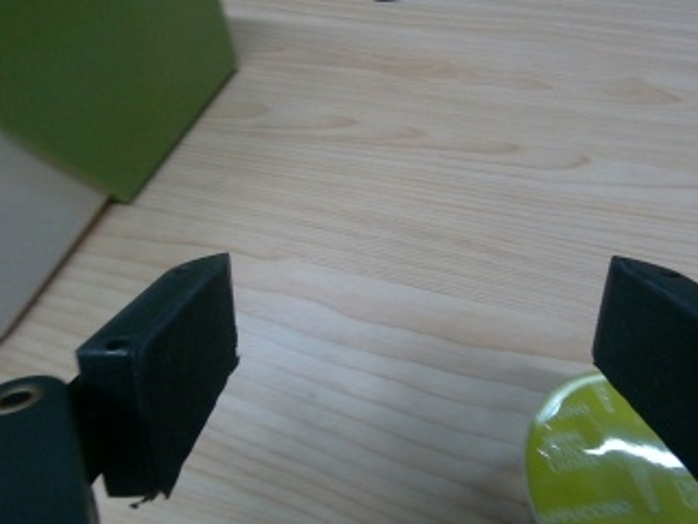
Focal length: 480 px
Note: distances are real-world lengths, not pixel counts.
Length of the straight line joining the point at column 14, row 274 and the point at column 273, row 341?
99 mm
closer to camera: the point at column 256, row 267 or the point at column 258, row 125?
The point at column 256, row 267
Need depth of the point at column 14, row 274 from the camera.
178 mm
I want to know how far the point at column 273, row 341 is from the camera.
172 mm
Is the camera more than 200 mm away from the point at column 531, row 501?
No
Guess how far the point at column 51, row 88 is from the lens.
169 mm
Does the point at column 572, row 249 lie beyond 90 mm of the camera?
Yes
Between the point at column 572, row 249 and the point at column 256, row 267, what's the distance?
128 mm
